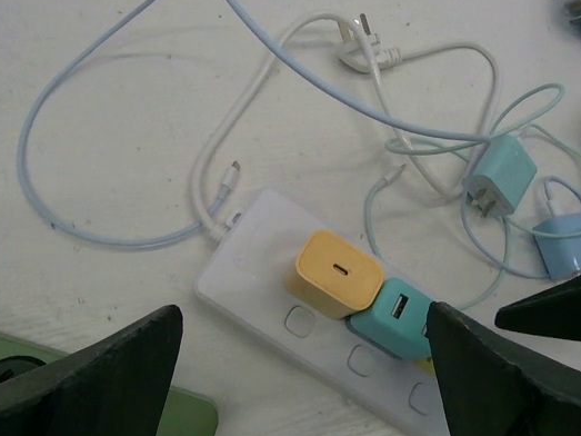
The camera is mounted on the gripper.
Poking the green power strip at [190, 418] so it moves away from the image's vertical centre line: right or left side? Right.
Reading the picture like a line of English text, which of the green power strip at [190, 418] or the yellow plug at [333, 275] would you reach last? The yellow plug.
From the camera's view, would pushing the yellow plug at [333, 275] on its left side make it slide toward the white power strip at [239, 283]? No.
